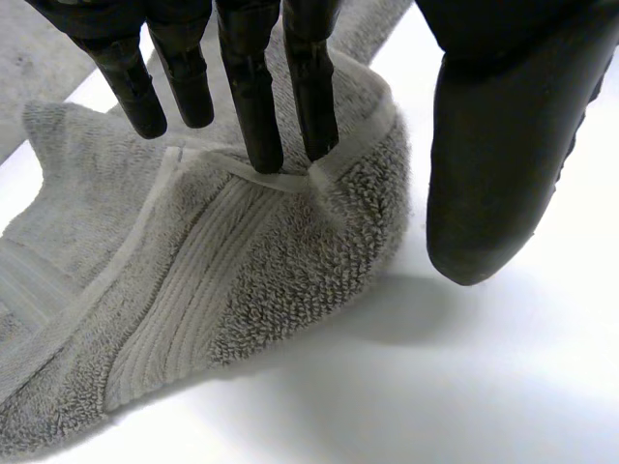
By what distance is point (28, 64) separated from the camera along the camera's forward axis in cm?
59.7

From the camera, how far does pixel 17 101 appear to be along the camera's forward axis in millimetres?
583

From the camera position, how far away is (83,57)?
0.671 metres

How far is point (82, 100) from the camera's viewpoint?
60.1cm

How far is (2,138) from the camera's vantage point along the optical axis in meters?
0.565

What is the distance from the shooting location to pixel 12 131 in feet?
1.889
